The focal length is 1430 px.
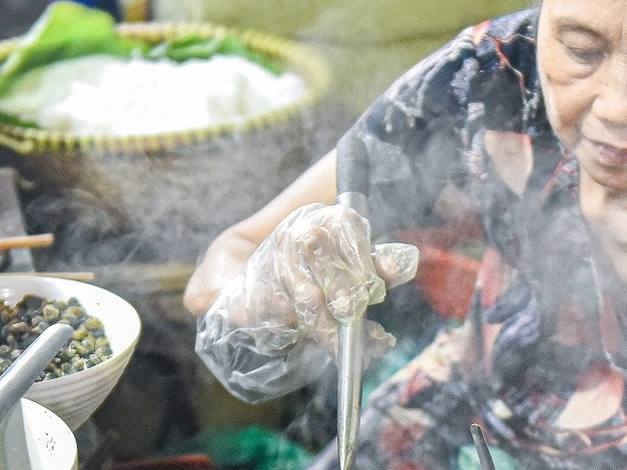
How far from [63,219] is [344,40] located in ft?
5.51

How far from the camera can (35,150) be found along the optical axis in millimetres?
4280

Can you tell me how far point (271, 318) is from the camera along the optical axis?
2.72m

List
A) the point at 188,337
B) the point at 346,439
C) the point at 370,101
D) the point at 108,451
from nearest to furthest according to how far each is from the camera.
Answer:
the point at 346,439 → the point at 108,451 → the point at 188,337 → the point at 370,101

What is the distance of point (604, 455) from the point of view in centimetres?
278

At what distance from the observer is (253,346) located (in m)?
2.88

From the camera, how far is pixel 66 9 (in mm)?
5118

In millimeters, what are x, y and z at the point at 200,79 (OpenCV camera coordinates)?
(-370, -509, 4829)

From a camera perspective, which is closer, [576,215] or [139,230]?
[576,215]

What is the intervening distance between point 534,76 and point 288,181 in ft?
5.47

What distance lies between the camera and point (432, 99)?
300cm

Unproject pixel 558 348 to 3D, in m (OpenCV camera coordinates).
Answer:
(0.49, 0.23, 2.85)

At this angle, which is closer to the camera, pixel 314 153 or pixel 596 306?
pixel 596 306

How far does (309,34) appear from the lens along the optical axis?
557 cm

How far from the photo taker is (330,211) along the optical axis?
104 inches

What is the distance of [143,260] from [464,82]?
1566mm

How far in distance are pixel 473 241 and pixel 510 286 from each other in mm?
180

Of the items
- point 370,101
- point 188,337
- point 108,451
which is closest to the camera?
point 108,451

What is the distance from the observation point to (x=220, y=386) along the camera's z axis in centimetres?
405

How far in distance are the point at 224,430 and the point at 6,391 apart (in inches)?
74.4

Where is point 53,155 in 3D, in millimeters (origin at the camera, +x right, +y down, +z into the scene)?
(-754, -228, 4271)

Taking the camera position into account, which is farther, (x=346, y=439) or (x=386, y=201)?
(x=386, y=201)

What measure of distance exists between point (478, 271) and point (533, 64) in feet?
1.46
